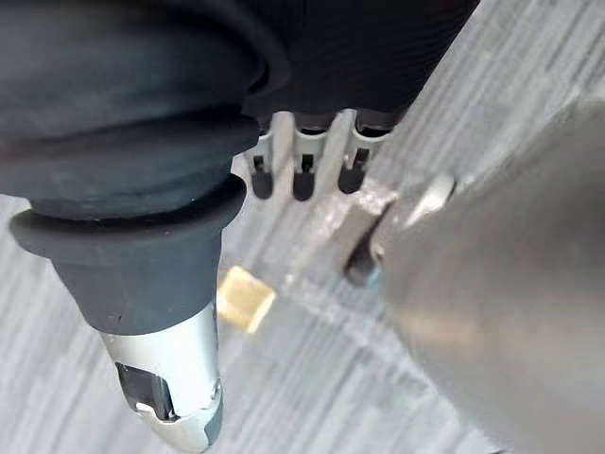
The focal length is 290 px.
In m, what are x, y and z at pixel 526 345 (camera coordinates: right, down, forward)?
(0.080, 0.037, 0.098)

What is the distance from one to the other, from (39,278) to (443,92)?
1008mm

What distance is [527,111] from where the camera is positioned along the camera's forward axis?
0.518 m

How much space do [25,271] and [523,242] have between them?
0.983 metres

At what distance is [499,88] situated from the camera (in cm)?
52.4

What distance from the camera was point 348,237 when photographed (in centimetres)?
56.6

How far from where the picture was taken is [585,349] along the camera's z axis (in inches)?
3.01

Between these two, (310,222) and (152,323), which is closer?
(152,323)

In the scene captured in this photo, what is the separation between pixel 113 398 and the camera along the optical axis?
66.4 centimetres

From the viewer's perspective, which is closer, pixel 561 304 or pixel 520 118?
pixel 561 304

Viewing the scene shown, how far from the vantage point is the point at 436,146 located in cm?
54.3

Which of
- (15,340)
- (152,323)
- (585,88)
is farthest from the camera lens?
(15,340)

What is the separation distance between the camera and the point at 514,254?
4.13 inches

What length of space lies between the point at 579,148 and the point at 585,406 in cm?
8.0

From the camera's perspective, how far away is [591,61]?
499 mm

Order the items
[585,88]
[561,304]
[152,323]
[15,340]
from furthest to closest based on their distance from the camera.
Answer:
[15,340] > [585,88] > [561,304] > [152,323]

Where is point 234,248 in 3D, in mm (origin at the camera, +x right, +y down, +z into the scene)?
(-127, 20, 608)

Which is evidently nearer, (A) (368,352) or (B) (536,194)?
(B) (536,194)

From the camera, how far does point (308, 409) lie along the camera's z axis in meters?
0.584

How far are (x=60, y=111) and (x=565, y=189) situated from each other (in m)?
0.126

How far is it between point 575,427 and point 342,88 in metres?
0.125

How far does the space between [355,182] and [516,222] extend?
0.288 feet

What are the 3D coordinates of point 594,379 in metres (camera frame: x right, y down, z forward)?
(0.083, 0.039, 0.076)
